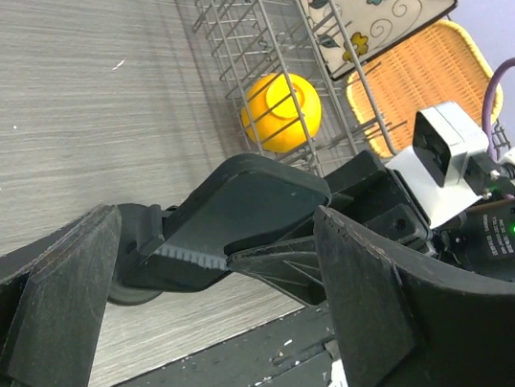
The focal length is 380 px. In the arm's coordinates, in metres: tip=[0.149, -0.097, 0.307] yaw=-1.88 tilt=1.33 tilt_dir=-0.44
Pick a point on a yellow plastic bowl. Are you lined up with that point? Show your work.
Yellow plastic bowl: at (276, 89)
Spot straight below the gripper: (144, 254)
Offset right in the image ≈ 0.182 m
Offset up in the image ≈ 0.242 m
Image right, in the arm's axes = (cos(yaw), sin(yaw)) = (cos(-1.88), sin(-1.88)) = (-0.304, -0.953)
Image up, in the arm's axes = (-sin(yaw), cos(yaw)) = (0.953, -0.304)
Move = offset right × image right + offset up × image up = 0.182 × (-0.304, -0.953) + 0.242 × (0.953, -0.304) = (0.175, -0.247) m
New position = tip + move = (0.149, -0.097) + (0.175, -0.247) = (0.324, -0.344) m
Length of the move = √(0.175² + (-0.247)²) = 0.303 m
Lined up (within 0.02 m)? 0.303 ≥ 0.02, so no
